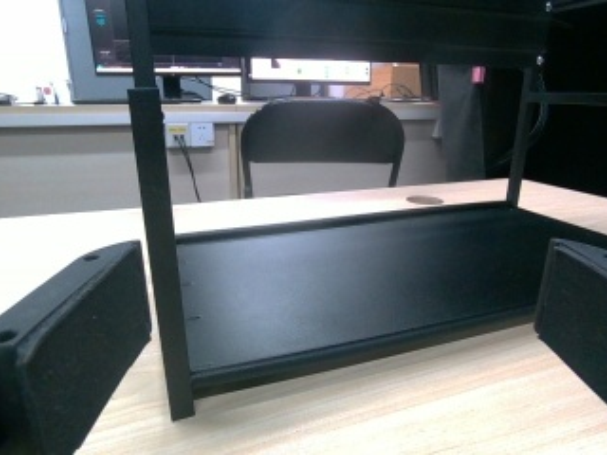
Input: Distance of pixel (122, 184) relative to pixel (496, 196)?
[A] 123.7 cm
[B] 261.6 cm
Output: A
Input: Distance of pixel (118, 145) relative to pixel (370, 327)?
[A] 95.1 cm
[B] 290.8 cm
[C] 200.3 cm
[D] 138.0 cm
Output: D
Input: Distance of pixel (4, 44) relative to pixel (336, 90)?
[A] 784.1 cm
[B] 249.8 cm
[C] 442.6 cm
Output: B
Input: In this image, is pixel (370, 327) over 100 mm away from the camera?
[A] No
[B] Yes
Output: B
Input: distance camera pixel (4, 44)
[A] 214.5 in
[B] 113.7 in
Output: B
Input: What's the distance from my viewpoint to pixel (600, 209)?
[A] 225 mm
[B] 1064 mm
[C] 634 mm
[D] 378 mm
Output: C
